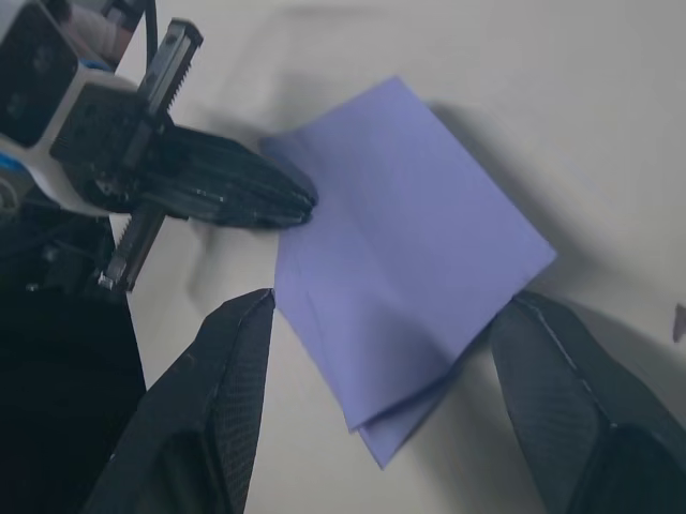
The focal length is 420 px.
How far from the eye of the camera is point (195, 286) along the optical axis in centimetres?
21.1

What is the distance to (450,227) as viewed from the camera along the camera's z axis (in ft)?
0.34

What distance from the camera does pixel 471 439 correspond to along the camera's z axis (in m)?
0.10

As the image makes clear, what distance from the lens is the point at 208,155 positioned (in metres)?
0.16

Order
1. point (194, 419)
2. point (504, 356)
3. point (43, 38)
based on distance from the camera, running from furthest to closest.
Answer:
point (43, 38), point (504, 356), point (194, 419)

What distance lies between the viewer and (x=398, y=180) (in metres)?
0.12

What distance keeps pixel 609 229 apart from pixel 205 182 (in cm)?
13.1

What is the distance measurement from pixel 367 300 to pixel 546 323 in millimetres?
50

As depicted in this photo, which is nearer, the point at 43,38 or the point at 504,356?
the point at 504,356

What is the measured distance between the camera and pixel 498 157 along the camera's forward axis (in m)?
0.11

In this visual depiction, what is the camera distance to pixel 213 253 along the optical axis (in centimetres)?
20.7

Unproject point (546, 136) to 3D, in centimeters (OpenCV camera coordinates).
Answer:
(5.2, -3.1, 10.8)

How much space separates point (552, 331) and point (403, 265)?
44 mm

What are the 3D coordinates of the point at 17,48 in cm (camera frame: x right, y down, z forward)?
(-10.0, -6.4, 12.8)

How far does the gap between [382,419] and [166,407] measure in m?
0.06

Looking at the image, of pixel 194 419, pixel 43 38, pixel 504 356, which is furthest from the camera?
pixel 43 38

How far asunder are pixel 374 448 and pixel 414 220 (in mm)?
60

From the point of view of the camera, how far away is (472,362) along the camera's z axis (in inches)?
3.92

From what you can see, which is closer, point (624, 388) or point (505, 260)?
point (624, 388)

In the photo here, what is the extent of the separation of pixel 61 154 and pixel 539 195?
0.525 ft

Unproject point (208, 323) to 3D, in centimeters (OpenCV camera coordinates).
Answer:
(-2.5, 1.3, 7.8)

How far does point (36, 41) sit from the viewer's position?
131mm

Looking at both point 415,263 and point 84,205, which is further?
point 84,205
